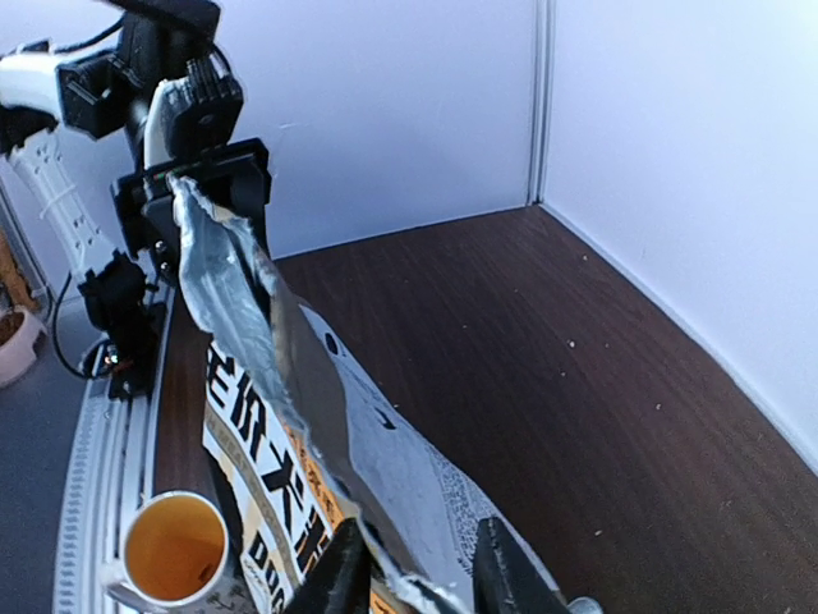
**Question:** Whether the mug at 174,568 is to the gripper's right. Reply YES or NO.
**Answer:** NO

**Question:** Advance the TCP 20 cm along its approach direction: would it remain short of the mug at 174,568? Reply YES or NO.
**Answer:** NO

